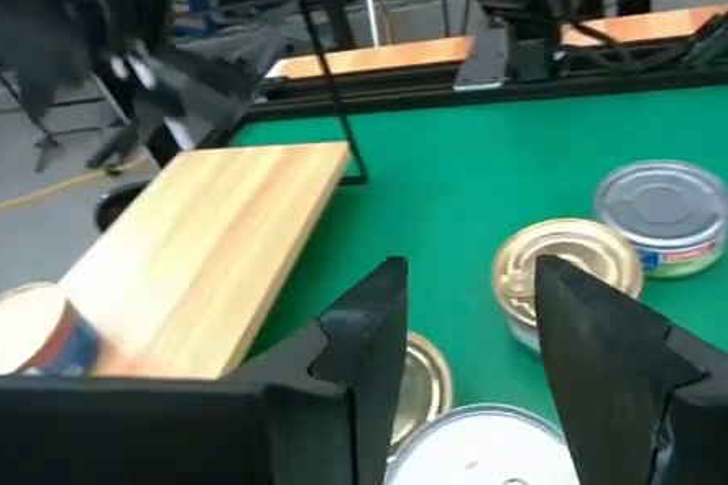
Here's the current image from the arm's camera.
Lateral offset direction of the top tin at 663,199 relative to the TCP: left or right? Right.
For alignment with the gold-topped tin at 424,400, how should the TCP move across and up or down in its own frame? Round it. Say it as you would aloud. Left: zero inches; down: five inches.
